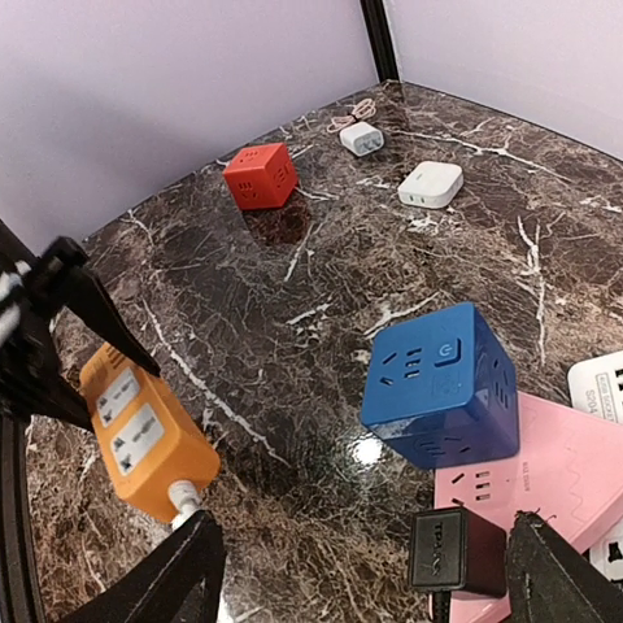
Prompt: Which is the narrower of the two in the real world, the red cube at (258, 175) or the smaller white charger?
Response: The smaller white charger.

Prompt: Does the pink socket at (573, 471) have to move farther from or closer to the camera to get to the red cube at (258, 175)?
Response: Farther.

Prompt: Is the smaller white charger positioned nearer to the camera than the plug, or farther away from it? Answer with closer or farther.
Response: Farther.

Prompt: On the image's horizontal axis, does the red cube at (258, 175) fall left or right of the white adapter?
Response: Left.

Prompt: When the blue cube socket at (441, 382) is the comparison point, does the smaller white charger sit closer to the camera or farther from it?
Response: Farther.

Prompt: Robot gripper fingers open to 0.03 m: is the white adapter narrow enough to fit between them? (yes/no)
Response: No.

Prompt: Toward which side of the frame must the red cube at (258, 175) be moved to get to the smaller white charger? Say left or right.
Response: Right.

